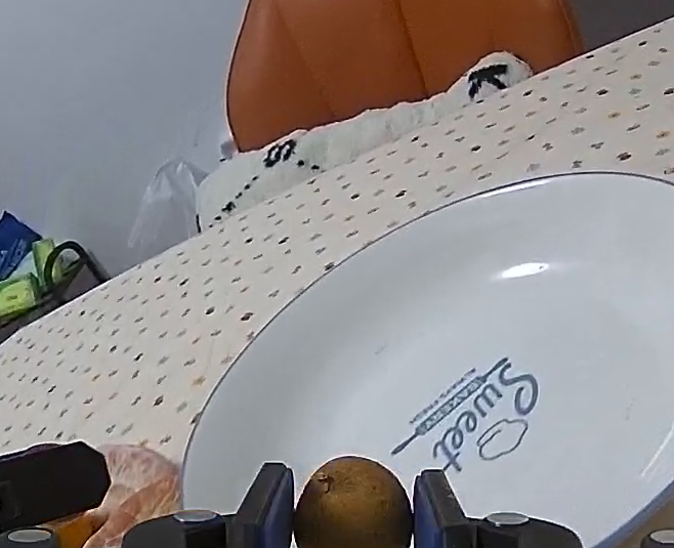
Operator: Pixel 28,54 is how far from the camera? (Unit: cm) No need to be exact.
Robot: 179
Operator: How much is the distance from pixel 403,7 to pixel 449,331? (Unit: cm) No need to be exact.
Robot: 62
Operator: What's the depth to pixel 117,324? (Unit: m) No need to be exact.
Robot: 0.55
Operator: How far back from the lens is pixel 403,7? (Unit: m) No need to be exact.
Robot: 0.83
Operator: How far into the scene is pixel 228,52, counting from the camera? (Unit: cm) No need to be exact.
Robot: 175
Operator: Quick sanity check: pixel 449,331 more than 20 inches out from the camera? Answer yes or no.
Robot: no
